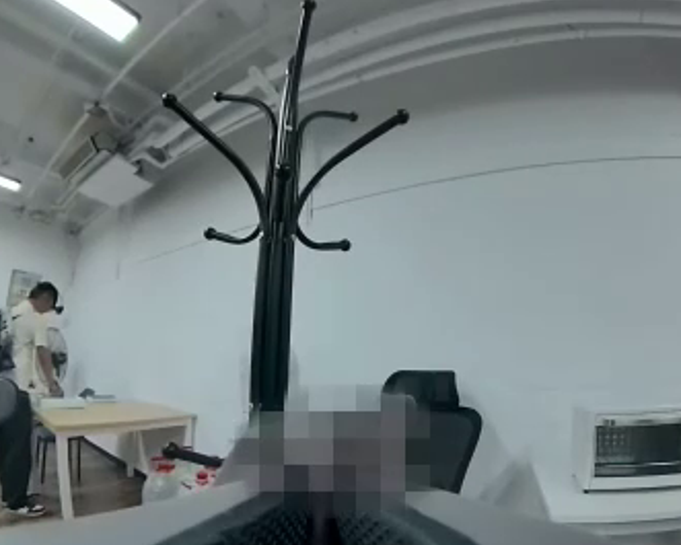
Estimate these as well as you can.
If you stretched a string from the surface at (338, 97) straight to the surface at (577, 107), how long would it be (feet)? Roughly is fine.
5
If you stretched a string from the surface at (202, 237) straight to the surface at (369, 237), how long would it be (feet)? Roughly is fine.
5
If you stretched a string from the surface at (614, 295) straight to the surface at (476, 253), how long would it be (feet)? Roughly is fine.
2
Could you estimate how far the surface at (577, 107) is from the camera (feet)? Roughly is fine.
5
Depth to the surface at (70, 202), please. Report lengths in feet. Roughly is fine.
12
